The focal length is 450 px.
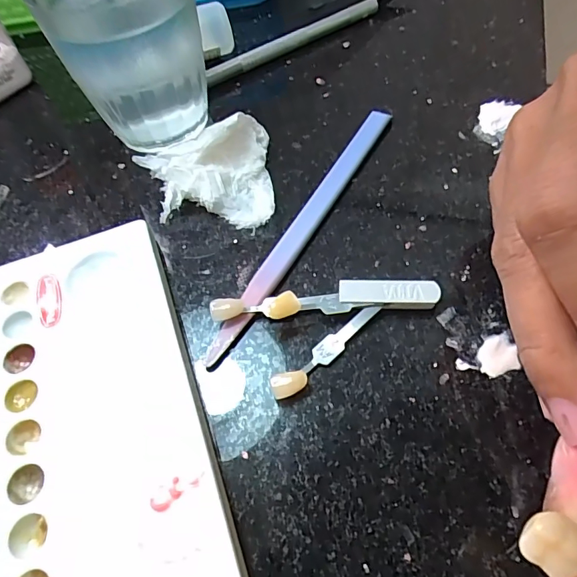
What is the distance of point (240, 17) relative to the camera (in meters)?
0.282

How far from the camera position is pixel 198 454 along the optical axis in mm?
128

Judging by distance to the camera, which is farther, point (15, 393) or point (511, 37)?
point (511, 37)

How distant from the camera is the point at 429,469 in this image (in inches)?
5.13

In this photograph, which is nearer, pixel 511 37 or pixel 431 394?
pixel 431 394

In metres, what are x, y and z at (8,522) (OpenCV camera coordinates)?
(-0.076, 0.063, 0.123)

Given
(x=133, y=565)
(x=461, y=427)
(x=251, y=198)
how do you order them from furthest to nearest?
(x=251, y=198)
(x=461, y=427)
(x=133, y=565)

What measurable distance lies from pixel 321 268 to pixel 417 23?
17.3cm

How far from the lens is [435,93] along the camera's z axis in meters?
0.218

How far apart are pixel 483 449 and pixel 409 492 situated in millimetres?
25

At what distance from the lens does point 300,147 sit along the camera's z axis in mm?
207

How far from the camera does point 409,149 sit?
19.9 centimetres

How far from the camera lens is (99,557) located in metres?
0.116

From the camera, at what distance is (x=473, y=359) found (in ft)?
0.480

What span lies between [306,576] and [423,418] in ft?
0.179

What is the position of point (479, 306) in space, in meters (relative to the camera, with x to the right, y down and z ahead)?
(0.065, 0.006, 0.156)

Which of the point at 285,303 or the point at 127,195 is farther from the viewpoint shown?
the point at 127,195

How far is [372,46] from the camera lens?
24.2cm

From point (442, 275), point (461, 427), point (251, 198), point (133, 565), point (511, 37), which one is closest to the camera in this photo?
point (133, 565)

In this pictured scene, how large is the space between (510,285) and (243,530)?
0.098m

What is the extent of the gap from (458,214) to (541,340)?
7.9cm

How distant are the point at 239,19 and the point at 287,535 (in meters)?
0.284

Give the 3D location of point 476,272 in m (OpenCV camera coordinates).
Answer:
(0.068, -0.006, 0.163)
